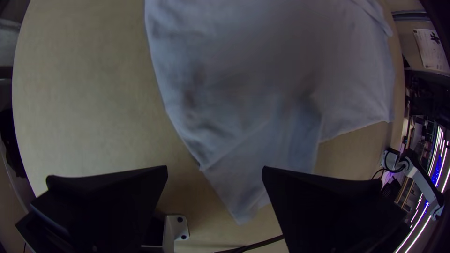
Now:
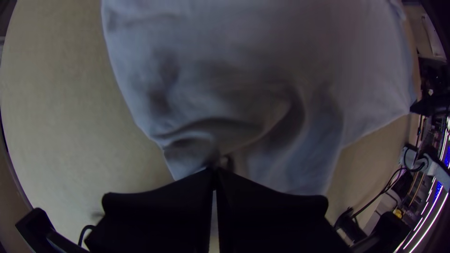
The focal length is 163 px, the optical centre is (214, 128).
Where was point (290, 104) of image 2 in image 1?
[279, 105]
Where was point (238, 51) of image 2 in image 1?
[245, 66]
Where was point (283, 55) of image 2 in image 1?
[276, 70]
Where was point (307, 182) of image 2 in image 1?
[293, 168]
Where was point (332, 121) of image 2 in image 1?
[311, 120]
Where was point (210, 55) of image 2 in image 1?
[227, 67]
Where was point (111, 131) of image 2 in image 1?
[145, 117]
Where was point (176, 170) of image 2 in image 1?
[196, 150]
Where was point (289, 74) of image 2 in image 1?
[280, 84]
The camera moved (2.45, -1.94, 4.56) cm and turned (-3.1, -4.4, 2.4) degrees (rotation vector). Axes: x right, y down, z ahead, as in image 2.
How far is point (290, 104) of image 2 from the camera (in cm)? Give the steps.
In image 1: (279, 105)
Lens distortion: too large to triangulate
Depth: about 12.4 cm
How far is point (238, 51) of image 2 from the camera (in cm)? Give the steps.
In image 1: (245, 66)
Lens distortion: too large to triangulate
Depth: about 10.8 cm
